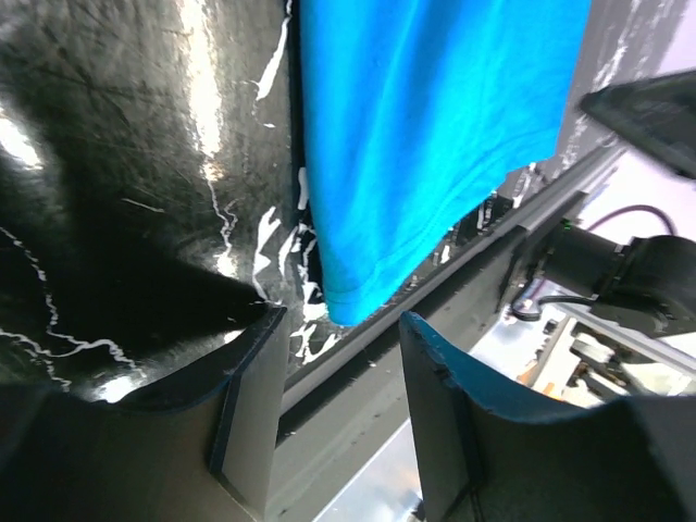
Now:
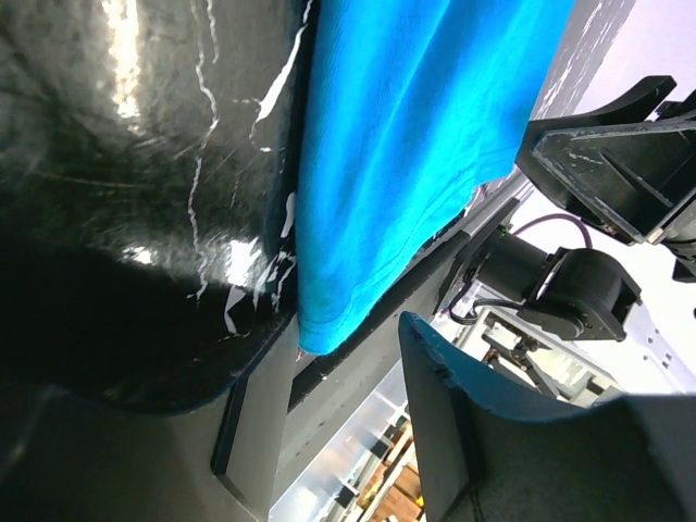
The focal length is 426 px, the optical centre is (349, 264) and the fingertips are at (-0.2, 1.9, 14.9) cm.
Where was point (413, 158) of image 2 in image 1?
[419, 133]
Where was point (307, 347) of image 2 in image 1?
[335, 319]
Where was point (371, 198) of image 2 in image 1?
[382, 173]
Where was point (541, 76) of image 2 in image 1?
[573, 53]
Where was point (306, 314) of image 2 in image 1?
[328, 285]
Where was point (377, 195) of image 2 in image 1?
[388, 170]
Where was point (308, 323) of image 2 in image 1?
[331, 294]
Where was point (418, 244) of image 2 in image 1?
[447, 224]
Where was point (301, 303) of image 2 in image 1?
[323, 274]
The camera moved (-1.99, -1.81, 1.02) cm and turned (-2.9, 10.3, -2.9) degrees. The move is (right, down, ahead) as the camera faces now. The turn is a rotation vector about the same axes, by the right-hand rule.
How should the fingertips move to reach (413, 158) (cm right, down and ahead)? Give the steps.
Match in image 1: (419, 133)
Lens distortion: small
Corrected for the turn = (419, 133) rotated by (2.9, -10.3, 2.9) degrees = (349, 113)
Parallax in x = 349 - 413 = -64 px
Pixels from centre = 349 - 349 = 0 px
Depth = (focal length × move right - pixels from centre × move ahead) / parallax = (426 × (-1.99) - 0 × 1.02) / (-64) = (-847.74 - 0) / (-64) = -847.74 / (-64) = 13.2 cm
Right of the camera = (x - centre x) × depth / focal length = (413 - 349) × 13.2 / 426 = 2.0 cm
Down from the camera = (y - centre y) × depth / focal length = (158 - 264) × 13.2 / 426 = -3.3 cm
From the fingertips = (right, down, depth) - fingertips = (2.0, -3.3, 13.2) - (-0.2, 1.9, 14.9) = (2.2, -5.2, -1.7) cm
Between the fingers? no
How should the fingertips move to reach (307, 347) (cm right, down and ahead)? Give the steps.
Match in image 1: (335, 319)
Lens distortion: small
Corrected for the turn = (335, 319) rotated by (2.9, -10.3, 2.9) degrees = (255, 295)
Parallax in x = 255 - 307 = -52 px
Pixels from centre = 255 - 349 = -94 px
Depth = (focal length × move right - pixels from centre × move ahead) / parallax = (426 × (-1.99) - (-94) × 1.02) / (-52) = (-847.74 - (-95.88)) / (-52) = -751.86 / (-52) = 14.5 cm
Right of the camera = (x - centre x) × depth / focal length = (307 - 349) × 14.5 / 426 = -1.4 cm
Down from the camera = (y - centre y) × depth / focal length = (347 - 264) × 14.5 / 426 = 2.8 cm
From the fingertips = (right, down, depth) - fingertips = (-1.4, 2.8, 14.5) - (-0.2, 1.9, 14.9) = (-1.2, 0.9, -0.4) cm
Between the fingers? yes
